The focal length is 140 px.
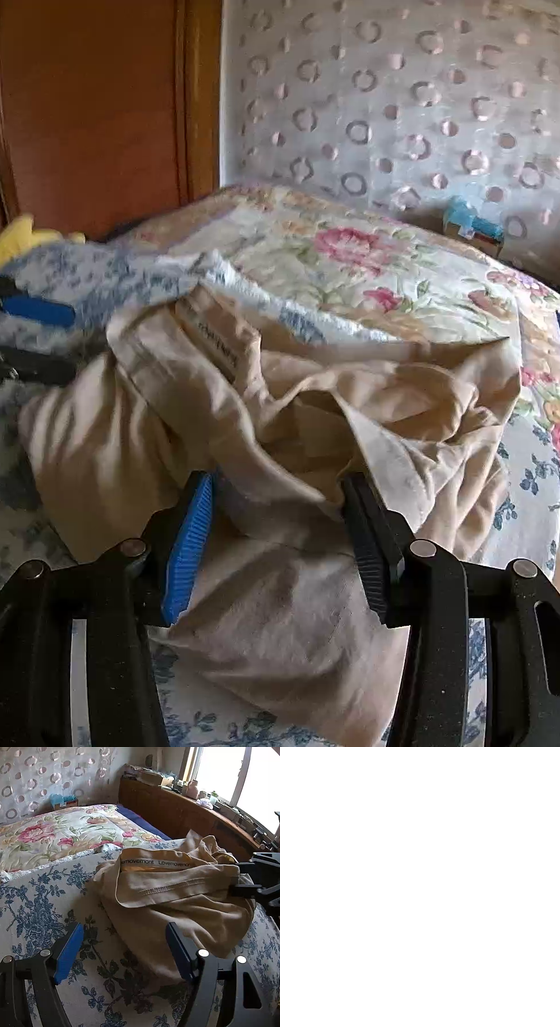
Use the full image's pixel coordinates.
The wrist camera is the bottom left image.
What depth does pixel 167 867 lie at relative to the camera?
0.510ft

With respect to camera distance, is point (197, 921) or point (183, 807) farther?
point (183, 807)

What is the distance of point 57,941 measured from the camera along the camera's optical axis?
7.6 centimetres

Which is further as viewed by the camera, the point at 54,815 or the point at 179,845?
the point at 54,815

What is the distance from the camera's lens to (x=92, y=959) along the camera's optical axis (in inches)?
4.80

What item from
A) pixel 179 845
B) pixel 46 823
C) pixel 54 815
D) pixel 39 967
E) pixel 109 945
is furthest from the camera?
pixel 54 815

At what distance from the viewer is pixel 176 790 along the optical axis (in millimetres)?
1360

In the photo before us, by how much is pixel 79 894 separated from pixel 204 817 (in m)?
1.34

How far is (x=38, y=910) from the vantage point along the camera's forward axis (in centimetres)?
13.7

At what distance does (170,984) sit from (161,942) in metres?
0.05

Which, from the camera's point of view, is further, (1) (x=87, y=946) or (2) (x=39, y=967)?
(1) (x=87, y=946)

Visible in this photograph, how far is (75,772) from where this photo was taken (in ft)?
3.95

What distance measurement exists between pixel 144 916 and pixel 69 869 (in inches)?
5.31

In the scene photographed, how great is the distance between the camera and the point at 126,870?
149mm

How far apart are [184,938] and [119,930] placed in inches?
3.04

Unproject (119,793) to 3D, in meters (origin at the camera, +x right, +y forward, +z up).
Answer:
(-0.269, 1.784, 1.402)

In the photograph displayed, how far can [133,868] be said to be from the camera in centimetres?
15.0

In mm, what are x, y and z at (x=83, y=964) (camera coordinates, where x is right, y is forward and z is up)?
(-54, 115, -76)

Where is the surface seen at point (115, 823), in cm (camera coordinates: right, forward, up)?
(-17.0, 93.5, 45.9)

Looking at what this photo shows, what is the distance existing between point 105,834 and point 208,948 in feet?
2.66

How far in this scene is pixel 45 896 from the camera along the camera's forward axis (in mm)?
153

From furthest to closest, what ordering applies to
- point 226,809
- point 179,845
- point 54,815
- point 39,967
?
1. point 226,809
2. point 54,815
3. point 179,845
4. point 39,967

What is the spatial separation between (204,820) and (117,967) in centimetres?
137.1
